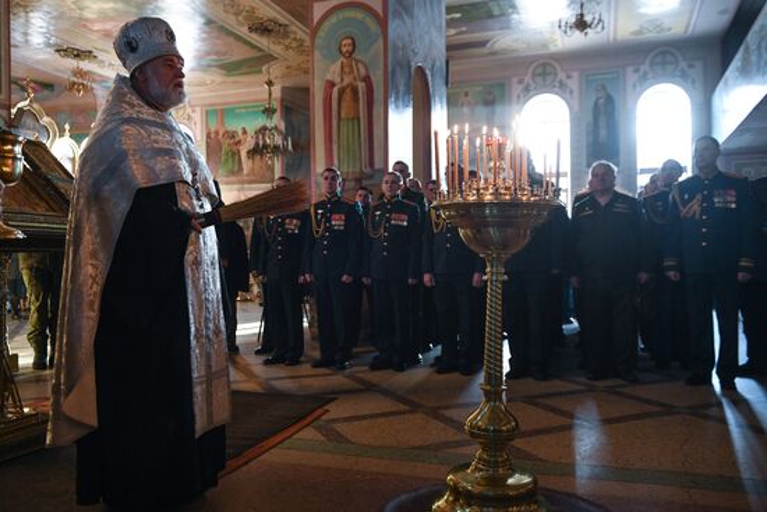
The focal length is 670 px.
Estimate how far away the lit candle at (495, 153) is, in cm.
280.5
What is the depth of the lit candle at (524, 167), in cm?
285.4
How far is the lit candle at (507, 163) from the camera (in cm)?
285.5
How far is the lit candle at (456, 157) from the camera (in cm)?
292.3
